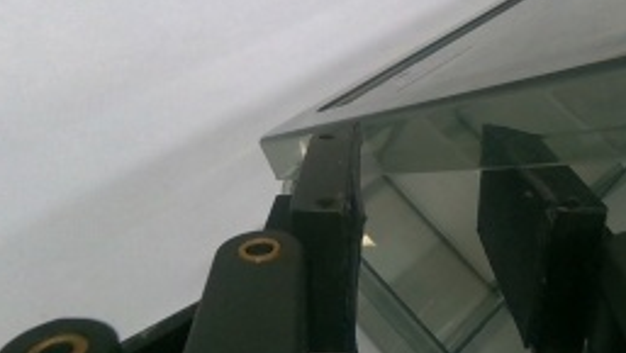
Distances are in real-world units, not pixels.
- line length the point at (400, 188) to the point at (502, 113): 4.7 inches
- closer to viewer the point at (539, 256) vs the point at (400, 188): The point at (539, 256)
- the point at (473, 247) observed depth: 7.4 inches
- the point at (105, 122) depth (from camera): 7.9 inches
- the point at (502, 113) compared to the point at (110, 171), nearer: The point at (502, 113)
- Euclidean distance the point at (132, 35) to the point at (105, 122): 1.7 inches
